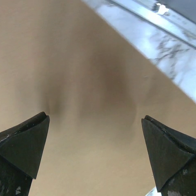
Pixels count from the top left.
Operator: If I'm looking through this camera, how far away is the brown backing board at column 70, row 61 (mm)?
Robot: about 150 mm
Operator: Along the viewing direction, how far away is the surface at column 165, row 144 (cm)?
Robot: about 9.9 cm
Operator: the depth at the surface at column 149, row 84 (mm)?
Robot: about 163 mm
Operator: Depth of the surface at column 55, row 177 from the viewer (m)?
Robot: about 0.191 m
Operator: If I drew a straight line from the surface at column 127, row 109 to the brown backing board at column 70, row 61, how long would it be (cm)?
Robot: about 7.6 cm
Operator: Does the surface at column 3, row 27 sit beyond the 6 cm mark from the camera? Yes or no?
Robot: yes
